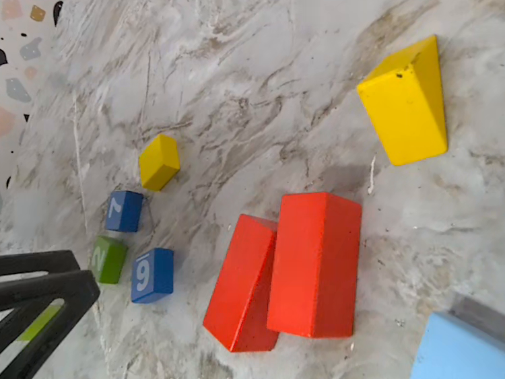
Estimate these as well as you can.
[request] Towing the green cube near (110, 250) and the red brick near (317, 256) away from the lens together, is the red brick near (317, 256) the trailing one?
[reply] Yes
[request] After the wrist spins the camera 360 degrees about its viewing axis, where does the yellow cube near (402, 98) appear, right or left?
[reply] Right
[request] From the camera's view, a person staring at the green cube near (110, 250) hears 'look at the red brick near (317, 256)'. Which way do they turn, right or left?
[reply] Right
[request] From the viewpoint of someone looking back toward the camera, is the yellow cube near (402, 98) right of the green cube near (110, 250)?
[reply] No
